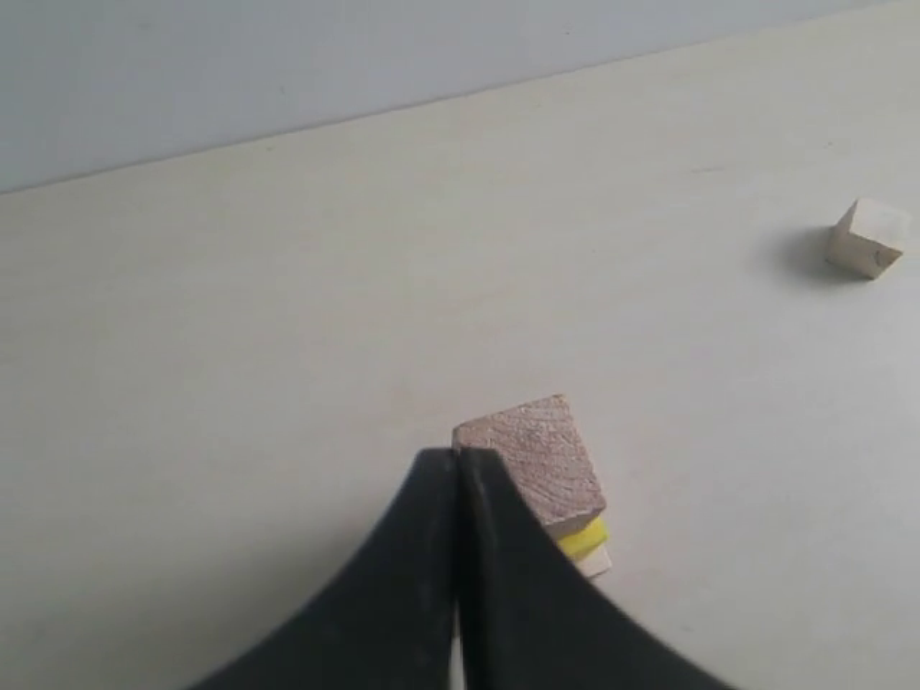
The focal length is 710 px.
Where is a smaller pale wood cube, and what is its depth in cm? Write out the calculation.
Position in the image: (870, 236)
Edges: (855, 272), (883, 204)
Span in pixels = sqrt((883 - 855)^2 + (272 - 204)^2) = 74 px
True span: about 5.4 cm
Depth = focal length * true span / span in pixels = 710 * 5.4 / 74 = 51.8 cm
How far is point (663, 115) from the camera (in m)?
0.635
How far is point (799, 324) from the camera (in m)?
0.538
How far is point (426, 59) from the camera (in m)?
0.590
